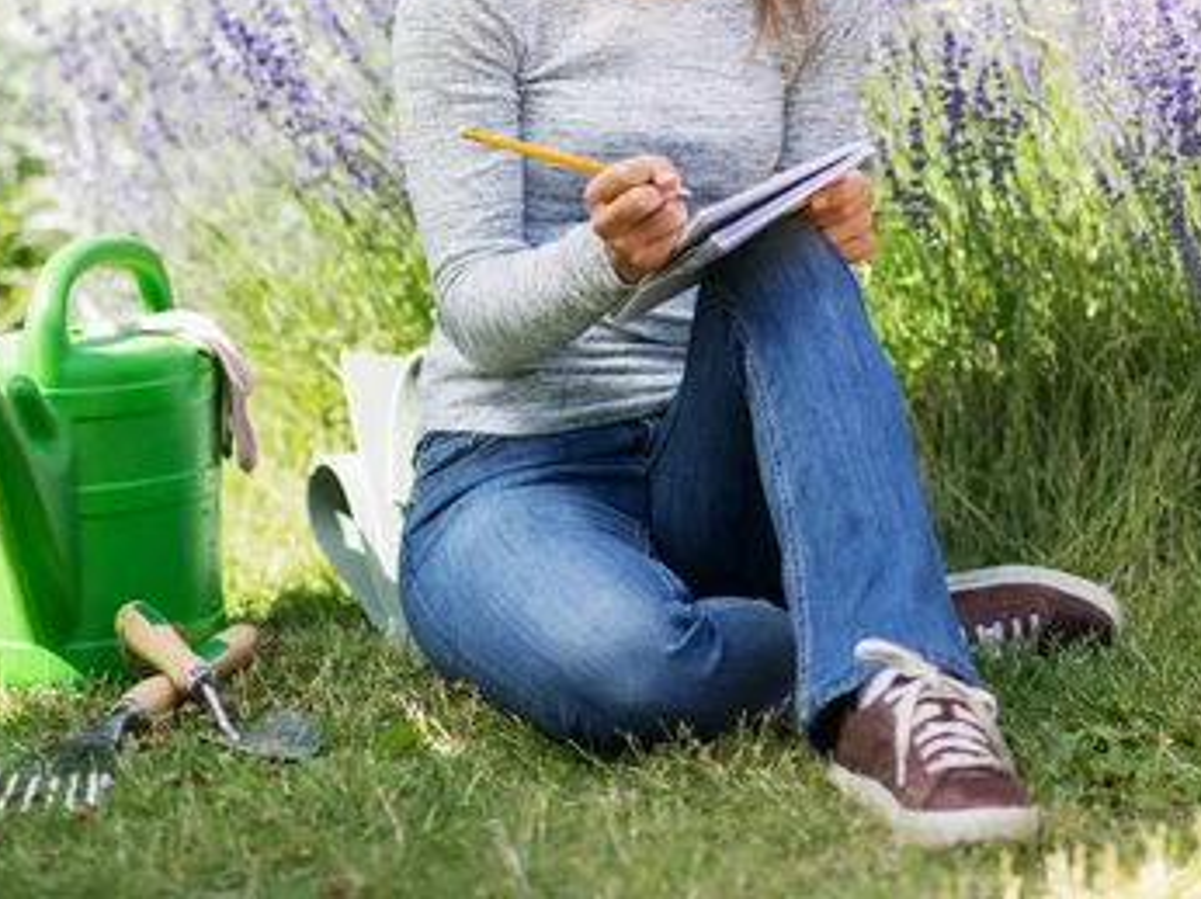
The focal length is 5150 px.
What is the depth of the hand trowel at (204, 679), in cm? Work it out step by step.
Edges: (135, 601), (308, 759)
Physical span ≈ 24.8 cm
Span in pixels = sqrt((308 - 135)^2 + (759 - 601)^2) = 234 px
Depth = focal length * physical span / span in pixels = 5150 * 24.8 / 234 = 545.8 cm
